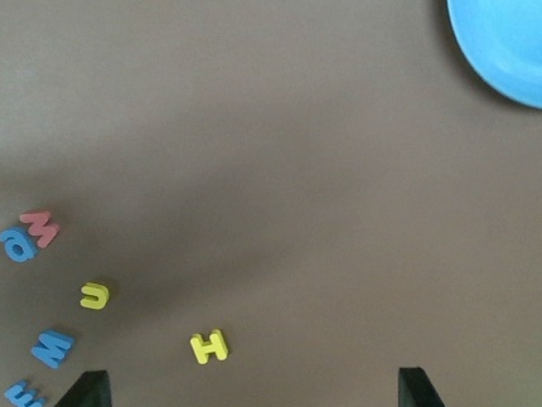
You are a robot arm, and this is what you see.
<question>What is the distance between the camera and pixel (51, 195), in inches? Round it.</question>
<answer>It's 17 inches away.</answer>
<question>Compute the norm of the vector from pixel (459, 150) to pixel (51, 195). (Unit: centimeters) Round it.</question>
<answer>About 36 centimeters apart.</answer>
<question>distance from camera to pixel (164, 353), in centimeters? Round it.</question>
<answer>Close to 50 centimeters.</answer>
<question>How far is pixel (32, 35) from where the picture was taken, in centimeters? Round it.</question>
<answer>Roughly 40 centimeters.</answer>
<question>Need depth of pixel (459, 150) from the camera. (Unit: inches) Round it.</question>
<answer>16 inches or so.</answer>
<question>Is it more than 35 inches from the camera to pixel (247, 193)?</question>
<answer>no</answer>
